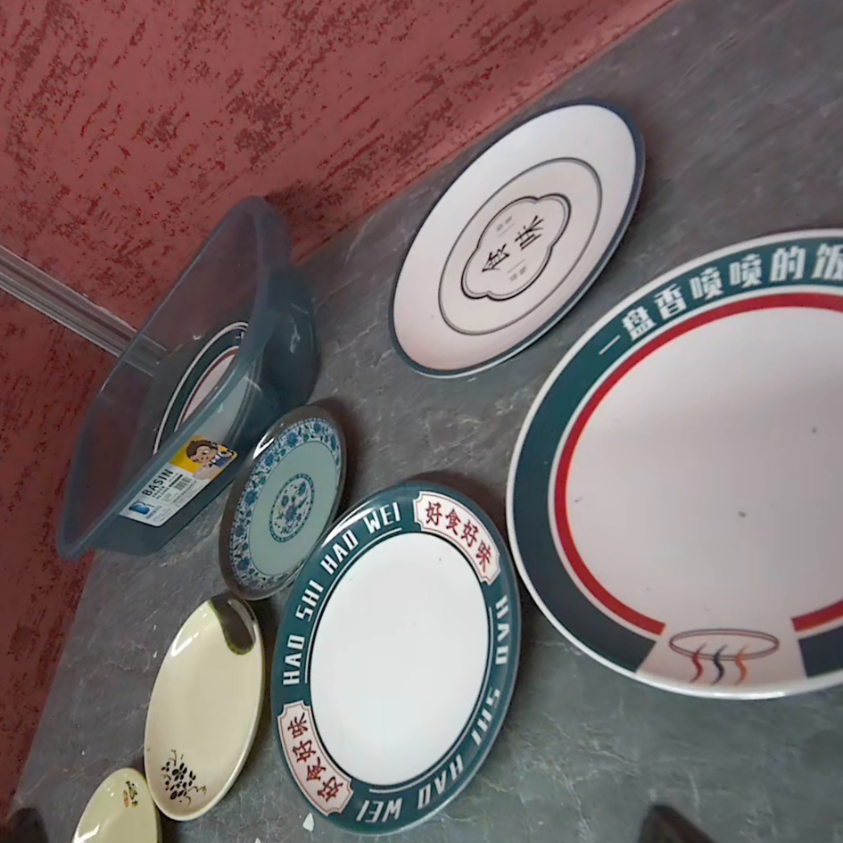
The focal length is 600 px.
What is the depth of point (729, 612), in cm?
22.8
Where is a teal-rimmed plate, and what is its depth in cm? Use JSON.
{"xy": [785, 466], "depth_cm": 23.2}
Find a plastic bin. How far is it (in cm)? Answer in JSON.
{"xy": [173, 384], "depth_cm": 71.0}
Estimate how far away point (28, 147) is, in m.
0.618
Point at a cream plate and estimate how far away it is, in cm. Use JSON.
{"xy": [209, 692], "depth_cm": 46.9}
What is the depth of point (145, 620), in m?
0.603
